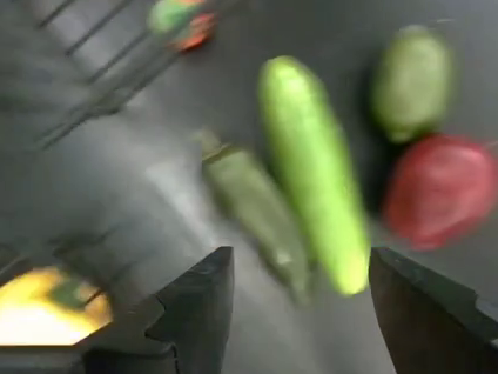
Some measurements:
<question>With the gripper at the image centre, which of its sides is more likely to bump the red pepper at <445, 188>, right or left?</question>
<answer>Right</answer>
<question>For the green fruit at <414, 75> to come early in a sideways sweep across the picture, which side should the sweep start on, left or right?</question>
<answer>Right</answer>
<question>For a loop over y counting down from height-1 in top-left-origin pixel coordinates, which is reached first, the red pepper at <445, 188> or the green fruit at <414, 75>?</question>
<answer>The red pepper</answer>
